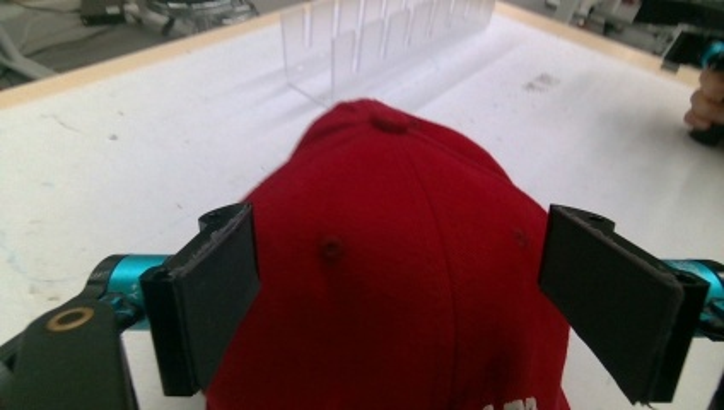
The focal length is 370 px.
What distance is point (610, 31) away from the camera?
238.1cm

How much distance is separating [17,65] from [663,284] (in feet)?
6.363

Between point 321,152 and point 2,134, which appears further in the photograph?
point 2,134

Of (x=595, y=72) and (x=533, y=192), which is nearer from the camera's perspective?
(x=533, y=192)

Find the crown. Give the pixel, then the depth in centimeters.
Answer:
(402,257), 9.3 centimeters

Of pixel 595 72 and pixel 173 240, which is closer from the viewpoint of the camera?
pixel 173 240

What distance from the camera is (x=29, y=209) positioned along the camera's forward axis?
0.245 metres

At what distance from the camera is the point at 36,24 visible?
5.620 ft

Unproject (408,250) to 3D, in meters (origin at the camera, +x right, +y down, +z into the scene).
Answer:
(0.012, 0.011, 0.094)

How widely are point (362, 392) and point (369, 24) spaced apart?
0.307 meters

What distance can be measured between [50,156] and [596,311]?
35.4 cm

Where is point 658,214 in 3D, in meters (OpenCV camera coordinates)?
(0.231, 0.007, 0.287)

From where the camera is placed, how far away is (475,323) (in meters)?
0.093

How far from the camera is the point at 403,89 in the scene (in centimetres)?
37.7

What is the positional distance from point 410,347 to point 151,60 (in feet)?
1.492

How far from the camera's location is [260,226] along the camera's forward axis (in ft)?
0.379

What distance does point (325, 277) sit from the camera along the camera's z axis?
9.6 centimetres

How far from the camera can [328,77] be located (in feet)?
1.201
